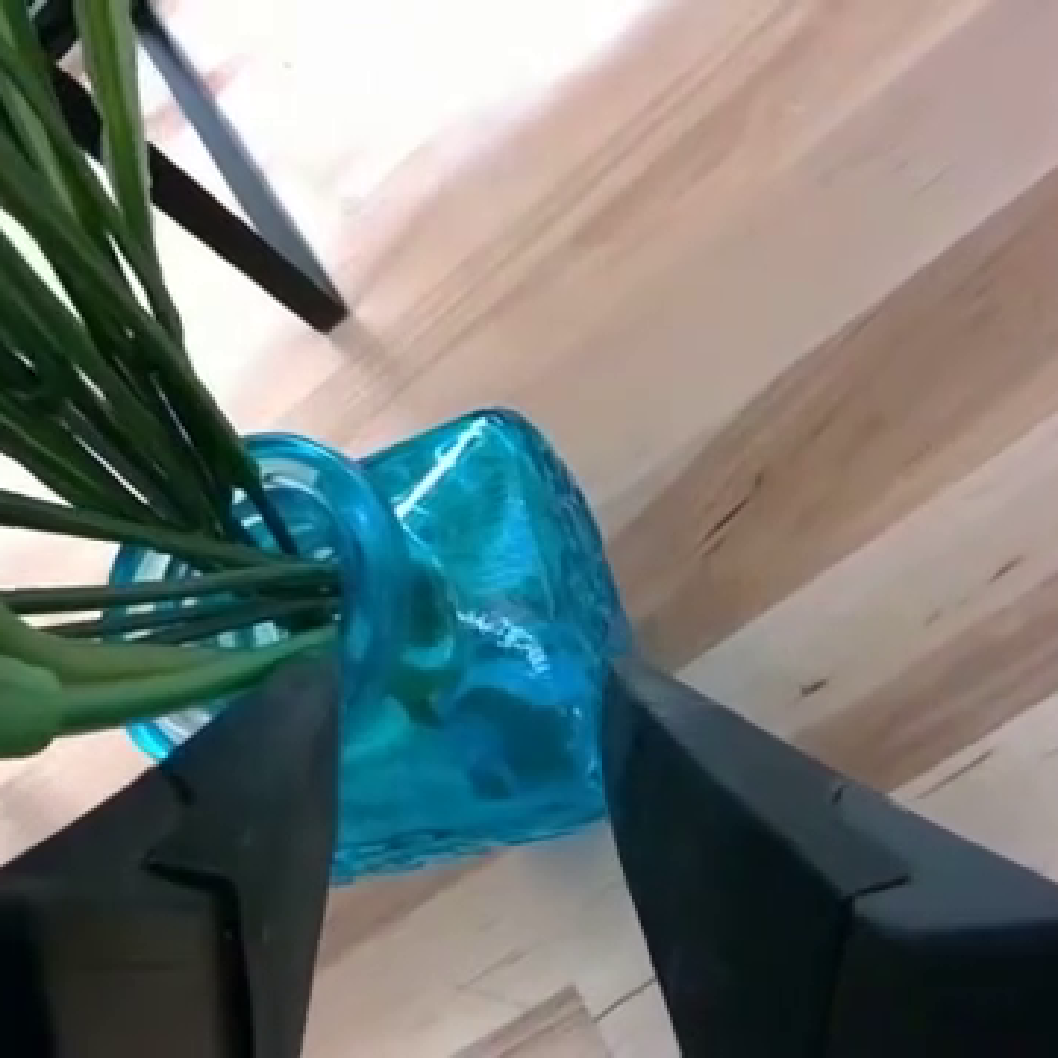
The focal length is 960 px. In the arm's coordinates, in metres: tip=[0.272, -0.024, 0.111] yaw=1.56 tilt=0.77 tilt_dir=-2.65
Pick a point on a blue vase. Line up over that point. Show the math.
Blue vase: at (486, 633)
Spot straight below the gripper: (581, 737)
Gap right in the picture ≈ -0.011 m
Gap up in the picture ≈ 0.015 m
Picture right, in the arm's axes = (cos(yaw), sin(yaw)) = (cos(1.56), sin(1.56)) = (0.011, 1.000)
Picture up, in the arm's axes = (-sin(yaw), cos(yaw)) = (-1.000, 0.011)
Move = gap right * picture right + gap up * picture up = -0.011 * (0.011, 1.000) + 0.015 * (-1.000, 0.011) = (-0.015, -0.011) m
Target = tip + move = (0.272, -0.024) + (-0.015, -0.011) = (0.257, -0.035) m
Distance to move = sqrt((-0.015)^2 + (-0.011)^2) = 0.019 m
Lined up before the move (within 0.02 m)? 0.019 < 0.02, so yes
